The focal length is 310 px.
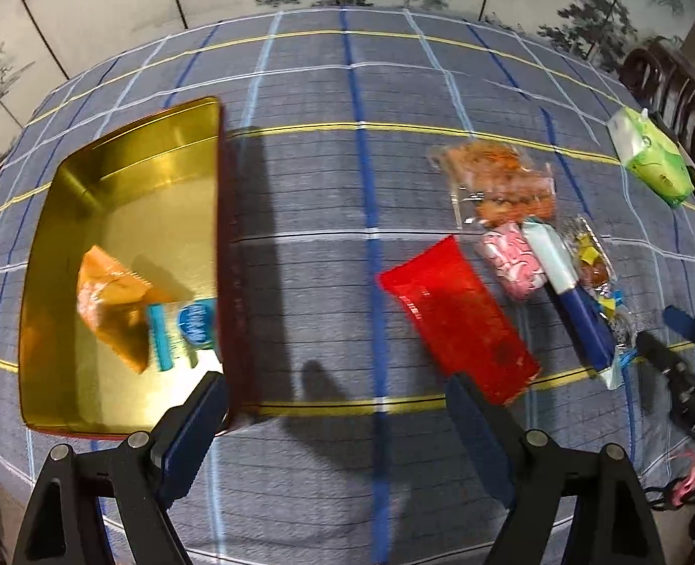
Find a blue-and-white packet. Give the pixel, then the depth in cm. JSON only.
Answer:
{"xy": [571, 291], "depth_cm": 16.1}

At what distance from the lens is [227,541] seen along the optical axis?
0.133 meters

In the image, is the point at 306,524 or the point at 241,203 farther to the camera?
the point at 241,203

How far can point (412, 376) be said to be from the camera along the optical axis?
0.575 ft

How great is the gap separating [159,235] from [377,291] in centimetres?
17.0

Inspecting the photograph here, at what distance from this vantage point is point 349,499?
5.79 inches

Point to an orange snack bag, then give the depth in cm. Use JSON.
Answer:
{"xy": [112, 296], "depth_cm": 14.4}

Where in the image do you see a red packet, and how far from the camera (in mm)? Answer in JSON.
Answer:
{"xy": [460, 321], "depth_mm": 176}

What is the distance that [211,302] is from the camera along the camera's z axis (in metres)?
0.169

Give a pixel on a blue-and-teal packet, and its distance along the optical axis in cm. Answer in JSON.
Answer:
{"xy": [188, 326], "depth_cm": 15.6}

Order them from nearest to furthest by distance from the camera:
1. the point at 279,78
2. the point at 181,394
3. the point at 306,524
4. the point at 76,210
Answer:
the point at 306,524, the point at 181,394, the point at 76,210, the point at 279,78

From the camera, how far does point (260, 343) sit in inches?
7.14

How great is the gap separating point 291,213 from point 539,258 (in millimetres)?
173

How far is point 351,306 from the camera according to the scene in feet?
0.624

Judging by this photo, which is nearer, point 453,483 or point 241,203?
point 453,483

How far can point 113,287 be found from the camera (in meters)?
0.145

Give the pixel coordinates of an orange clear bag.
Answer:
(500, 180)

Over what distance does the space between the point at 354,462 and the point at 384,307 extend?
3.77 inches

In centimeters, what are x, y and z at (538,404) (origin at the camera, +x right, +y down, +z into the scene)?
(13.0, 8.1, 16.9)

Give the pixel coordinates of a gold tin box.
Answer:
(56, 185)

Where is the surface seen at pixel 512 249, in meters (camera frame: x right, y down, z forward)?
(0.108, -0.022, 0.181)

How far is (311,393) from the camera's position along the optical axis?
0.172 m

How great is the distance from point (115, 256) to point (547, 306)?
1.108ft
